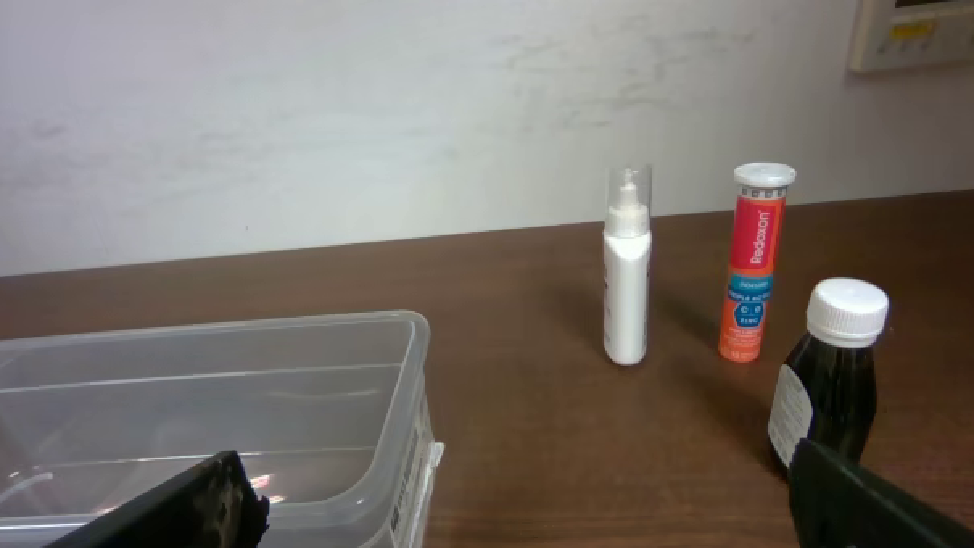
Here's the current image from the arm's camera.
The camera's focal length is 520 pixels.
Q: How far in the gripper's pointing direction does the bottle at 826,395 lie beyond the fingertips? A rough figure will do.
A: 13 cm
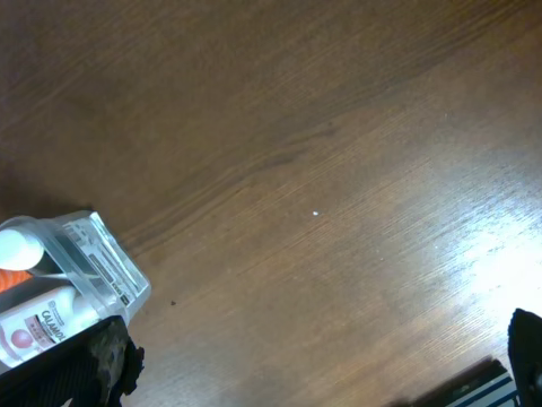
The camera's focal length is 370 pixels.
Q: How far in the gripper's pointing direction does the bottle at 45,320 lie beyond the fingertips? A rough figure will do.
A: 20 cm
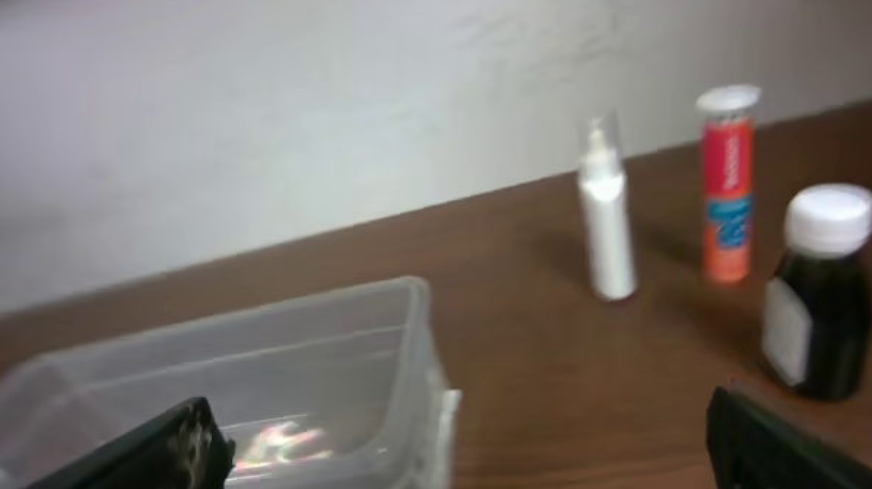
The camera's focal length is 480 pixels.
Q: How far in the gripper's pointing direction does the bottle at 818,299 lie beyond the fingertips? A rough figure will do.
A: 13 cm
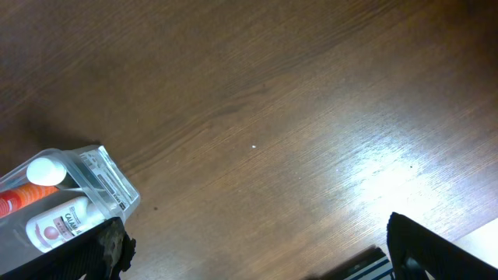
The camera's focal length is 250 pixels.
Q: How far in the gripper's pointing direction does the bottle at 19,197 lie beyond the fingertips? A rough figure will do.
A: 17 cm
